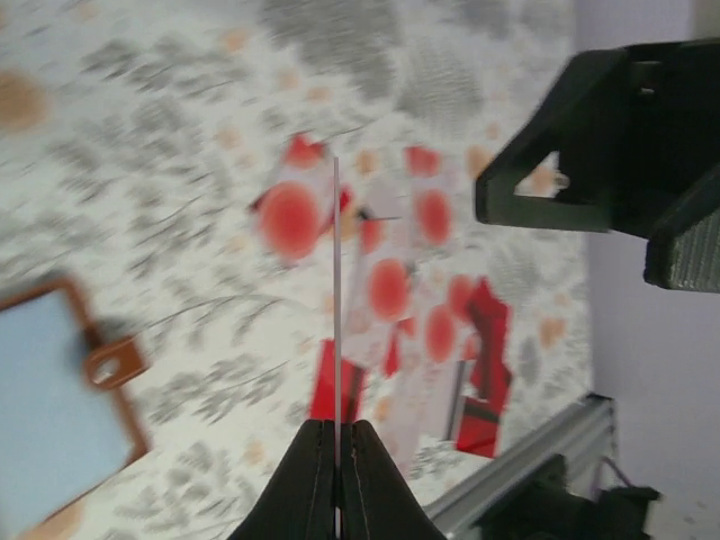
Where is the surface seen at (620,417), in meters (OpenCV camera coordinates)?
(0.408, 0.233, 0.790)

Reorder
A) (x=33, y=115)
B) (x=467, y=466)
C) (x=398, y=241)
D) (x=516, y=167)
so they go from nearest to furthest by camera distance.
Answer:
1. (x=516, y=167)
2. (x=33, y=115)
3. (x=398, y=241)
4. (x=467, y=466)

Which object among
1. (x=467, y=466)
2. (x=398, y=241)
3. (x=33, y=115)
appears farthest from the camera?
(x=467, y=466)

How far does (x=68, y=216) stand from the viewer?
0.23m

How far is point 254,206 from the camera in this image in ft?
1.04

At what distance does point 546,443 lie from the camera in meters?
0.62

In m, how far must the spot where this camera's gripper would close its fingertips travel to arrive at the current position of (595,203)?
0.14

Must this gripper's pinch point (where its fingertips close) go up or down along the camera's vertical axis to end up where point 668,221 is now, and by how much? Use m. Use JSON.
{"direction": "up", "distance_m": 0.045}

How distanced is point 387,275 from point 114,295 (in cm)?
22.2

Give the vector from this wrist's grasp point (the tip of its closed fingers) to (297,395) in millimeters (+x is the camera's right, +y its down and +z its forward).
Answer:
(-40, 54, 245)

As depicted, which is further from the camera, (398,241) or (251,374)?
(398,241)

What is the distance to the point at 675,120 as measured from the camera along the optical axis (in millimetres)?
172

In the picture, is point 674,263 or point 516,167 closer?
point 674,263

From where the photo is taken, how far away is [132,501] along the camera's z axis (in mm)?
255

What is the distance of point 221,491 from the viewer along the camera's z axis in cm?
29.4

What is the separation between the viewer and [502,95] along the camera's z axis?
56.5 cm

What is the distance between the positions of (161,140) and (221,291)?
9.6 centimetres

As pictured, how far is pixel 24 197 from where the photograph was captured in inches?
8.67

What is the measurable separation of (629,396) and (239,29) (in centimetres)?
76.6

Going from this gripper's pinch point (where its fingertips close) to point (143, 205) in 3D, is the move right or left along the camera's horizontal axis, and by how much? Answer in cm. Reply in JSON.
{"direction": "left", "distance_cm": 11.6}

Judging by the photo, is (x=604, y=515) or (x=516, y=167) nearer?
(x=516, y=167)

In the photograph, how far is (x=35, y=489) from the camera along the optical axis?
0.21 m

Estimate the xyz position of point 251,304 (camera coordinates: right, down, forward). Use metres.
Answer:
(-0.071, 0.022, 0.313)

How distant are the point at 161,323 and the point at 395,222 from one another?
0.22m

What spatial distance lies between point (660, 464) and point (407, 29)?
0.73 meters

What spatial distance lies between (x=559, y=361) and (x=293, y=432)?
456 millimetres

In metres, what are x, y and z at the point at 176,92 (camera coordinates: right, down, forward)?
(-0.108, -0.104, 0.277)
